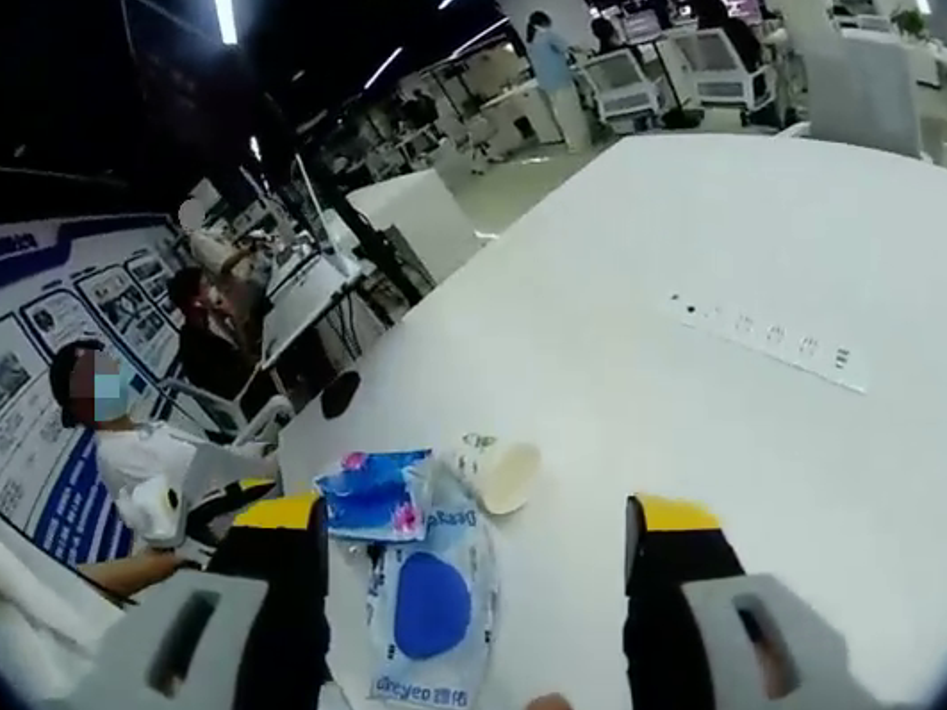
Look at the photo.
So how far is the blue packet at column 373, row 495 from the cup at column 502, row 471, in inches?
approx 5.2 in
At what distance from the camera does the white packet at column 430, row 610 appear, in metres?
The white packet at column 430, row 610 sits about 0.268 m away.
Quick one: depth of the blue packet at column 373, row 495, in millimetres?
341 mm or so.
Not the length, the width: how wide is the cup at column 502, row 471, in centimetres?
The cup at column 502, row 471: about 6.7 cm.
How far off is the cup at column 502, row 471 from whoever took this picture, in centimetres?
31.6 cm from the camera.
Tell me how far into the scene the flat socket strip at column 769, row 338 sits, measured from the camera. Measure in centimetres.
About 30.1 cm.
